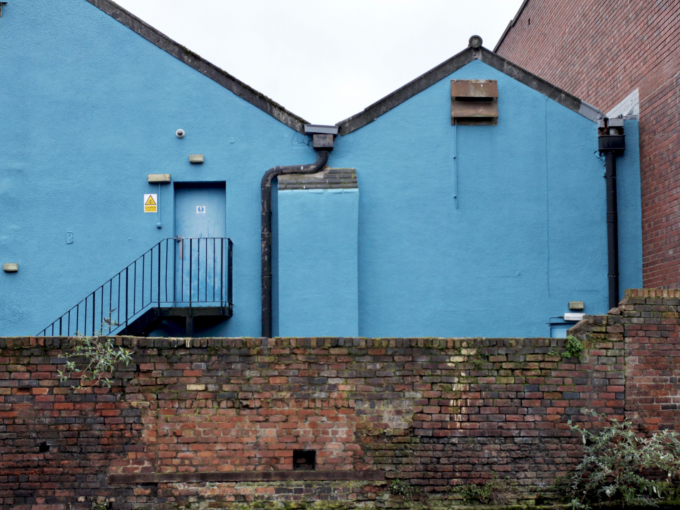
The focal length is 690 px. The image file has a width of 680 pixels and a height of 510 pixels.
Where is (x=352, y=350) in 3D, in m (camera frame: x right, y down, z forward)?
(0.12, 0.91, 6.65)

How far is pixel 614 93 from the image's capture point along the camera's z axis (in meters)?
11.7

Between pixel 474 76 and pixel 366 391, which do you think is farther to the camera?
pixel 474 76

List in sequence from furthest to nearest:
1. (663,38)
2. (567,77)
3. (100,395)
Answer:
1. (567,77)
2. (663,38)
3. (100,395)

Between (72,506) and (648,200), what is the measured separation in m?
8.85

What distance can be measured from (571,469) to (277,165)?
245 inches

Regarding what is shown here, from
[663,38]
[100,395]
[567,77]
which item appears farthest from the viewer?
[567,77]

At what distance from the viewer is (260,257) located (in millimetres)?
10674

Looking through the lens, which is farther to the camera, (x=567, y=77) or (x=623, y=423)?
(x=567, y=77)

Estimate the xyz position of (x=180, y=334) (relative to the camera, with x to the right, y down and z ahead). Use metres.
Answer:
(-2.42, 1.20, 10.50)

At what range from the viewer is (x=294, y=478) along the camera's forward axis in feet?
21.2

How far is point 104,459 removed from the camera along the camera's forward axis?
20.9ft

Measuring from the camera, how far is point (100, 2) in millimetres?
10709

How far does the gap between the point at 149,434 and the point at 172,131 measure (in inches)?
223

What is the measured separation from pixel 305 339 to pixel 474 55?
630 centimetres

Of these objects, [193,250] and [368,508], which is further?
[193,250]

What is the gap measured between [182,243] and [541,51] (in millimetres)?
9020

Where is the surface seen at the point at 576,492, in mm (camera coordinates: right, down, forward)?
(2233, 2242, 6577)

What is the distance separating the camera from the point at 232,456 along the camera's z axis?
6.46 meters

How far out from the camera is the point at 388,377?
6623 millimetres

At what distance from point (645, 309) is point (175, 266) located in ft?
22.1

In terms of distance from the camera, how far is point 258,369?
656 centimetres

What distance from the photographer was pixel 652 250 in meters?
10.4
